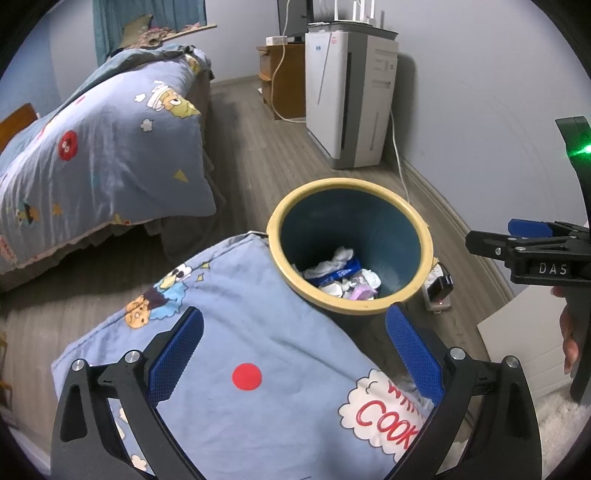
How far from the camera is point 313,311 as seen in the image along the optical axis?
28.7cm

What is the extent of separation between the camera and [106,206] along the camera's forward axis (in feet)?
1.32

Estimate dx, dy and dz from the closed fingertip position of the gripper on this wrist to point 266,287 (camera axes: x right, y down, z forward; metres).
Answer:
(-0.041, 0.026, 0.178)

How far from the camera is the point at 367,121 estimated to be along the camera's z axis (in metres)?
0.74

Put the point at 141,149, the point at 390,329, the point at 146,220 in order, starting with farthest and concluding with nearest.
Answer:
the point at 146,220, the point at 141,149, the point at 390,329

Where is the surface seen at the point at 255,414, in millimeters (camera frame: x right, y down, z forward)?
(-48, 200, 210)

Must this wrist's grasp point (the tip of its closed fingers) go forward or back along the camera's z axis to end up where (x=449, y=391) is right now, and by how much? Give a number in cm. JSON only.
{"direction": "back", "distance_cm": 8.5}

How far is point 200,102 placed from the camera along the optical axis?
3.084ft

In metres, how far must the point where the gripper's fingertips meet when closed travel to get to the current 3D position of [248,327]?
0.17

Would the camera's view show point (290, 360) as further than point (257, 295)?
No

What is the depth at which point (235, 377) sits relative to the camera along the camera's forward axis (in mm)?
238

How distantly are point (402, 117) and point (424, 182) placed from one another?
0.28 meters

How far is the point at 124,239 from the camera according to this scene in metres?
0.68

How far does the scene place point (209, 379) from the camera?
0.24 meters

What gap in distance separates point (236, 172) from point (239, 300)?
2.424 ft

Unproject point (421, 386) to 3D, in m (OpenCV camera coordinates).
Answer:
(0.049, 0.055, 0.065)

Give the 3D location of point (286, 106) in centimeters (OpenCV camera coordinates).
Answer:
(-5.6, -84.7, 121.5)

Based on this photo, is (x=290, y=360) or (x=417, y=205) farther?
(x=417, y=205)

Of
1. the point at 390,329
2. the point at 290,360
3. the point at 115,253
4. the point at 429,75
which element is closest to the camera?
the point at 390,329

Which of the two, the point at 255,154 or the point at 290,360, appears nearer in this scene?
the point at 290,360

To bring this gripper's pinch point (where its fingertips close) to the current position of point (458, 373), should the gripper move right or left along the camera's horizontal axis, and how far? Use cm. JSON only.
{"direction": "right", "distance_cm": 5.4}

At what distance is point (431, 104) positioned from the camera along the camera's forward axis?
57.1 centimetres

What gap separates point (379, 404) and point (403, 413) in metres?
0.04

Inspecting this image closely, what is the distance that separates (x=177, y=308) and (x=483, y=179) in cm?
80.4

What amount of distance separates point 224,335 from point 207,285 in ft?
0.26

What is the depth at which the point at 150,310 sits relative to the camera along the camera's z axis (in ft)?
0.94

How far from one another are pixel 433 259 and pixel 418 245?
0.04m
